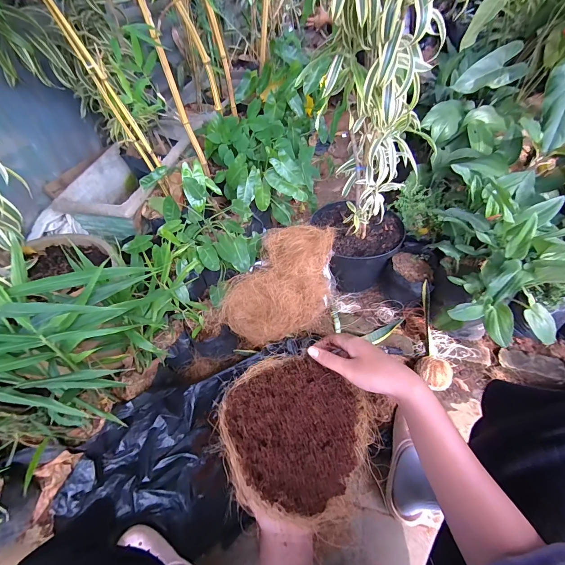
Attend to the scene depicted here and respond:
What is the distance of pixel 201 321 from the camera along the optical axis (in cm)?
84.7

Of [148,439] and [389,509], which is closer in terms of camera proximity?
[389,509]

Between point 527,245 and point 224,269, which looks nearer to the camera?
point 527,245

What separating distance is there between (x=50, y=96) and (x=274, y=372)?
1246mm

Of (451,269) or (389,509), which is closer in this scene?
(389,509)

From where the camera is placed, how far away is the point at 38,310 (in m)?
0.411

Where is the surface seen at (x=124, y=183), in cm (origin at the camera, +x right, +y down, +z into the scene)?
(-65.7, -41.3, 128.9)

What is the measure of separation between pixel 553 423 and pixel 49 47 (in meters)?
1.356

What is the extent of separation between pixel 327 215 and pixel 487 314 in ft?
1.776

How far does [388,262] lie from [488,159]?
1.292 ft

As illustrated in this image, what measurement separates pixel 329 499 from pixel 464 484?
0.141 meters

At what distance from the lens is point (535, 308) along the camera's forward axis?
0.677 metres

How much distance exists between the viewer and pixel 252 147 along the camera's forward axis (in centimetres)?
103.7

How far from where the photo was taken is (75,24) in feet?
3.118

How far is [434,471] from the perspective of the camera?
1.096 ft

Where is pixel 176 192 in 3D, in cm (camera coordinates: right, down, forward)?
(-33.6, -28.4, 97.8)

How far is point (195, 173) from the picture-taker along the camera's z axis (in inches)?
33.92

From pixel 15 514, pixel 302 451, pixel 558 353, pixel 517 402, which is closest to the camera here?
pixel 302 451

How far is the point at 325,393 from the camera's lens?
39.5 cm

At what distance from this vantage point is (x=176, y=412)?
78.5 centimetres

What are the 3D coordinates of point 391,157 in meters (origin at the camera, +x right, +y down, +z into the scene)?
(0.256, -0.295, 0.729)

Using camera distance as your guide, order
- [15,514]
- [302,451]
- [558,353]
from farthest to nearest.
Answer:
[558,353] > [15,514] > [302,451]

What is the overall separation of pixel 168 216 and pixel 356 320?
61.2 centimetres
